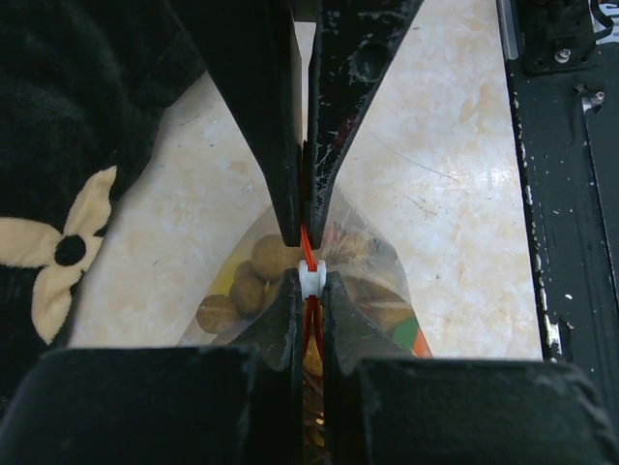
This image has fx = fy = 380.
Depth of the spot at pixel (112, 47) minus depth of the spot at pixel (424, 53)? around -9.5 cm
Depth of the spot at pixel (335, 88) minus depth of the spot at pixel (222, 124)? around -31.2 cm
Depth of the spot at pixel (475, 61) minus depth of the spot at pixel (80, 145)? around 7.7 cm
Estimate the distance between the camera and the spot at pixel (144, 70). around 32.7 cm
